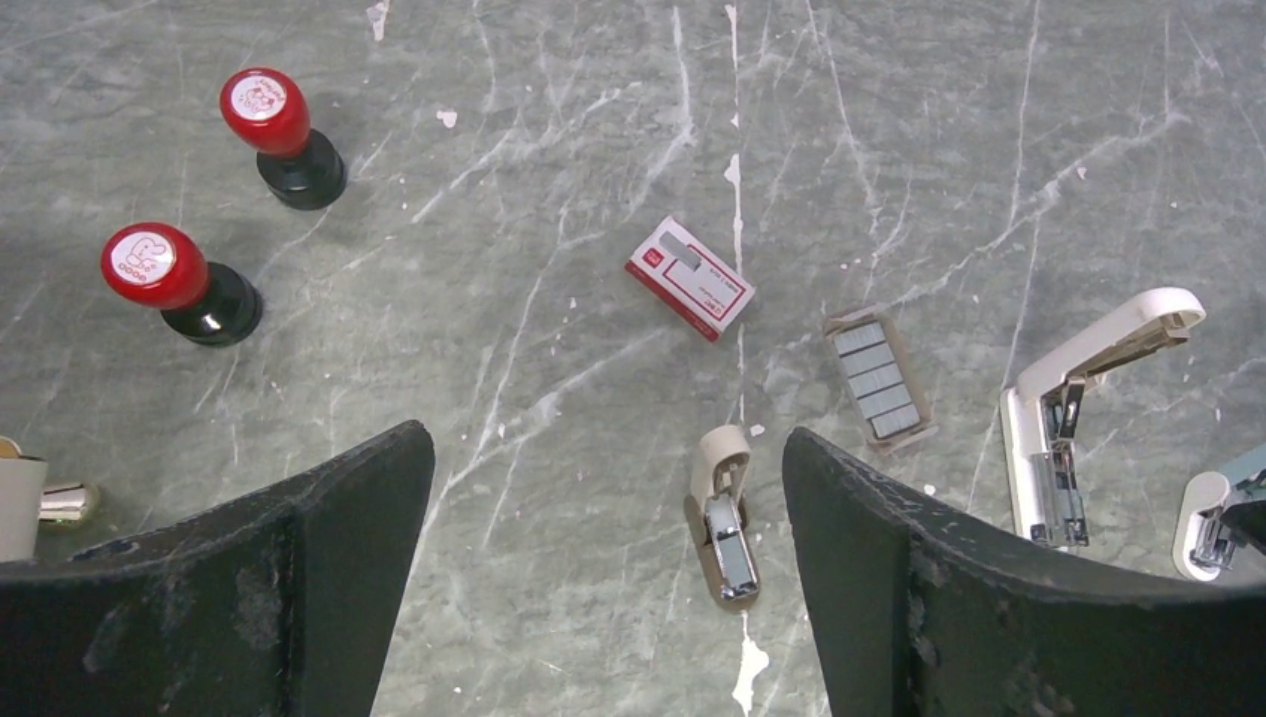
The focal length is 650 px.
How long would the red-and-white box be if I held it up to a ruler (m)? 0.07 m
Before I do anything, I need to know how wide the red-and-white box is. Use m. 0.04 m
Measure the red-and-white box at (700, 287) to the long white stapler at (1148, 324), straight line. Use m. 0.22 m
